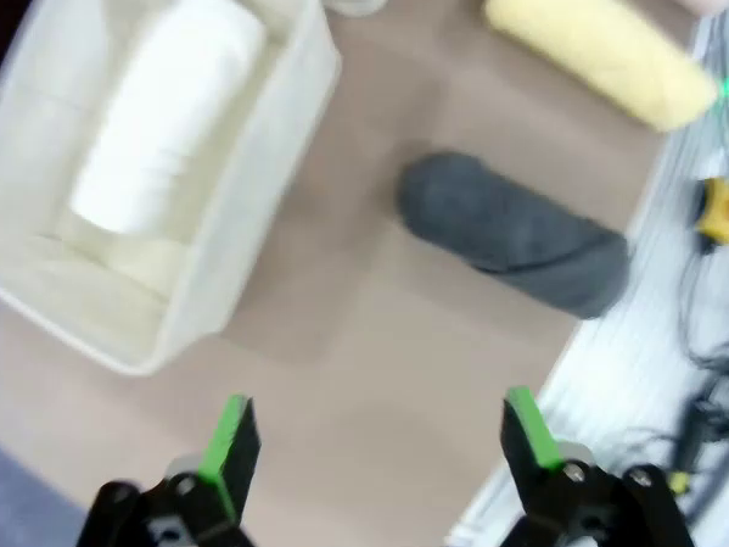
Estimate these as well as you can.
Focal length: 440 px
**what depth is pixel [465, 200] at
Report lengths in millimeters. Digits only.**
305

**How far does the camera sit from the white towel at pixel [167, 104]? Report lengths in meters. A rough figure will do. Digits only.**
0.29

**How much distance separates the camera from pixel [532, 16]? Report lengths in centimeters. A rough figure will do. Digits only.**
30

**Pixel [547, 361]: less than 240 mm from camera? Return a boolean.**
false

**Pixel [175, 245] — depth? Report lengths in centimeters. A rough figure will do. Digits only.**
38

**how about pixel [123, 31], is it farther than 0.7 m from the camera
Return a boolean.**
false

